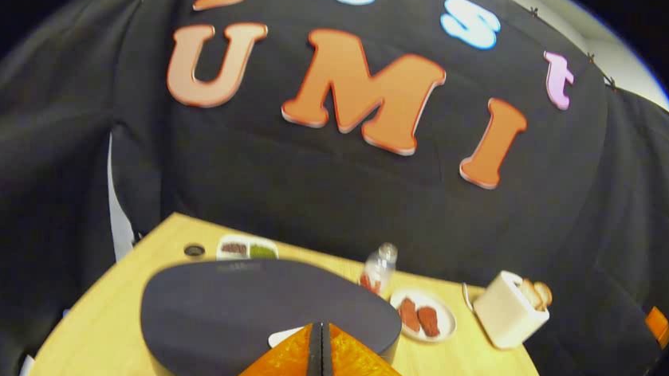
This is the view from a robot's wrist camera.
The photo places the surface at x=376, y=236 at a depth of 730 millimetres.
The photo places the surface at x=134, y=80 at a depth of 614 millimetres.
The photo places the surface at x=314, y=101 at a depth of 620 millimetres.
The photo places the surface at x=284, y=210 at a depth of 727 millimetres.
